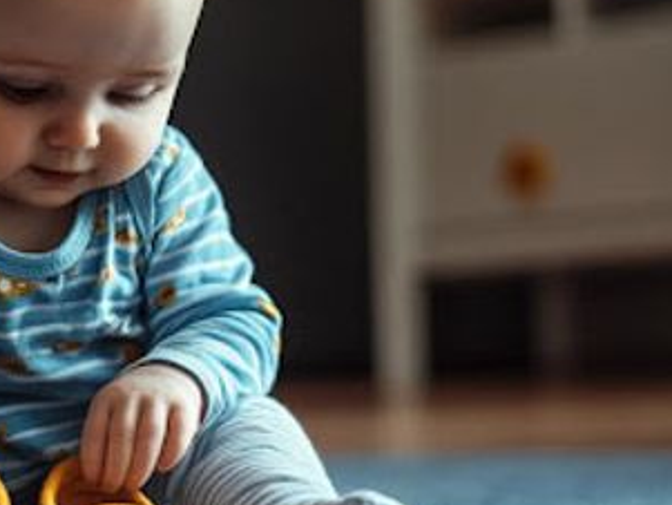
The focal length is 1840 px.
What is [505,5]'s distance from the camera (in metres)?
2.80

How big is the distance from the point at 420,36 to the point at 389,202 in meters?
0.25

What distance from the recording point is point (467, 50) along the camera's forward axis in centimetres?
267

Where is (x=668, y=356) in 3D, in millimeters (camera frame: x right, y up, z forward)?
(538, -168, 3043)

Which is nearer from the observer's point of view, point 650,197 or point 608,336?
point 650,197

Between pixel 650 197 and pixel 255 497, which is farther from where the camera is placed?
pixel 650 197

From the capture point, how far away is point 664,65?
2438mm

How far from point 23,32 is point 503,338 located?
8.68 ft

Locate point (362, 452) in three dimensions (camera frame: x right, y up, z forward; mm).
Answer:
(21, -157, 1455)

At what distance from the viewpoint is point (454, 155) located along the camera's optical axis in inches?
104

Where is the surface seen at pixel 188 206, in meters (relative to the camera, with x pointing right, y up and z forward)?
(-0.06, 0.02, 0.72)

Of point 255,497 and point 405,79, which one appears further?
point 405,79

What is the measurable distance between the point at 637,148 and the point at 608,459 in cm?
119

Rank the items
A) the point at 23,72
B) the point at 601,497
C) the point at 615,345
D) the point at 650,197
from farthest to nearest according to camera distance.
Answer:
the point at 615,345, the point at 650,197, the point at 601,497, the point at 23,72

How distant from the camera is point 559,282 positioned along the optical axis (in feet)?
10.2

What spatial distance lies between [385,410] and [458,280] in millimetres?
1102

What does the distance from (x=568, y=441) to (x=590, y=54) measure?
107cm

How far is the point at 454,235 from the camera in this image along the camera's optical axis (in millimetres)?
2639

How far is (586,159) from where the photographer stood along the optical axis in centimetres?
251

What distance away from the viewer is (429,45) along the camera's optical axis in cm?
271

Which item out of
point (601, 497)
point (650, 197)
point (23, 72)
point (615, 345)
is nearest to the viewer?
point (23, 72)

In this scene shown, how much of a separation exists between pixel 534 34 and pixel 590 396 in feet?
2.04

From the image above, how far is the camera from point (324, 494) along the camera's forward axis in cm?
64
